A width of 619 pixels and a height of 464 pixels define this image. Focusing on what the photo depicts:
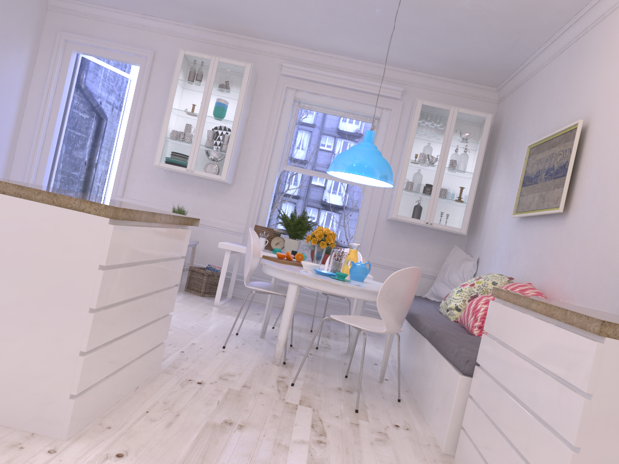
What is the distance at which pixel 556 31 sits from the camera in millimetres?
4351

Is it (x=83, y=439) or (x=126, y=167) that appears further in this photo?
(x=126, y=167)

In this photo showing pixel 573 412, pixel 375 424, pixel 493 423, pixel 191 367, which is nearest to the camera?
pixel 573 412

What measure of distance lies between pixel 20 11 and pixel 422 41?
170 inches

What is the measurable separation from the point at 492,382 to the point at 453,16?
332 centimetres

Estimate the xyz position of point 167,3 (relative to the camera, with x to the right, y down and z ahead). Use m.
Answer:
(-1.49, -2.41, 5.64)

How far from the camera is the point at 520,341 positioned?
81.7 inches

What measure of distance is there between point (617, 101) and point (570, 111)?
70 cm

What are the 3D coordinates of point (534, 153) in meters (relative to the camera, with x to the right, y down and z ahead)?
(1.80, -0.63, 4.30)

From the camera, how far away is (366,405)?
310 cm

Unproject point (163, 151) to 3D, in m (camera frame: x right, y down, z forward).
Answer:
(-1.58, -0.87, 5.81)

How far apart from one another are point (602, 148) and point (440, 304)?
177 centimetres

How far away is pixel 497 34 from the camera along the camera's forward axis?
182 inches

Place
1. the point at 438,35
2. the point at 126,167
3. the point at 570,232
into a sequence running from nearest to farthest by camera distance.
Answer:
the point at 570,232 < the point at 438,35 < the point at 126,167

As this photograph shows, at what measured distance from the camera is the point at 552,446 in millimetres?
1640

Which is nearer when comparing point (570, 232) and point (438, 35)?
point (570, 232)

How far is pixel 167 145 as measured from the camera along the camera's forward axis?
5.80 meters

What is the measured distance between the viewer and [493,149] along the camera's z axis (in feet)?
19.1

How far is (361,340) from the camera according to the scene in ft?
16.9

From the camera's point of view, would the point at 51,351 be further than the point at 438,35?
No

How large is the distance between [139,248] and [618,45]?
3157 mm

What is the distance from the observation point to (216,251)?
6170mm

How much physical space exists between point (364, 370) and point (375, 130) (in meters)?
3.19
